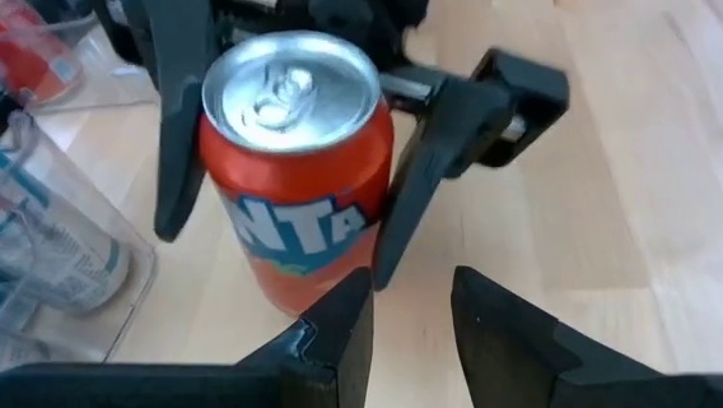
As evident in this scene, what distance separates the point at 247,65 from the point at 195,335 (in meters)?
0.162

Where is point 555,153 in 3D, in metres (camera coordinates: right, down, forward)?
(0.113, -0.029, 0.241)

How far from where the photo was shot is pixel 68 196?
0.711ft

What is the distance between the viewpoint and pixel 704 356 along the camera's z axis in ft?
0.536

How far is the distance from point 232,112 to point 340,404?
3.19 inches

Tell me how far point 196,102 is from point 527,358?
11.9 cm

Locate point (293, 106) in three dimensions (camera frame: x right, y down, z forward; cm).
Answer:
(-1.9, -2.6, 11.3)

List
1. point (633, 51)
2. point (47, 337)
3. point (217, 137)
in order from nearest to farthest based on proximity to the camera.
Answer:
point (217, 137)
point (47, 337)
point (633, 51)

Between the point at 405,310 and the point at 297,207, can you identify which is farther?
the point at 405,310

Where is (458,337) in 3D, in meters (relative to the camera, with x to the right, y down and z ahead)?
(0.023, 0.031, 0.096)

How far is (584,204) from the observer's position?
0.217 metres

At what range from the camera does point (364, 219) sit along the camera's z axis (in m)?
0.132

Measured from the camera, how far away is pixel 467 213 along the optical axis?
0.755ft

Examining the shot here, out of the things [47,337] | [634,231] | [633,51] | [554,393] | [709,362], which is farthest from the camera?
[633,51]

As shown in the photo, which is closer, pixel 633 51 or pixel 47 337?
pixel 47 337

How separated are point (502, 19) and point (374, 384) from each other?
0.956ft

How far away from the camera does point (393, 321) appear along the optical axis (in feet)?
0.663

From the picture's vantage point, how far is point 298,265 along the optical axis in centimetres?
13.9

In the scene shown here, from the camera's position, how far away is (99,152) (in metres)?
0.348

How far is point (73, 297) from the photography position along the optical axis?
0.231 meters

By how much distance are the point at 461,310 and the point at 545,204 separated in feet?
0.500

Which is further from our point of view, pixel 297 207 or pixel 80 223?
pixel 80 223

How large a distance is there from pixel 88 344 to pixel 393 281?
0.588 feet
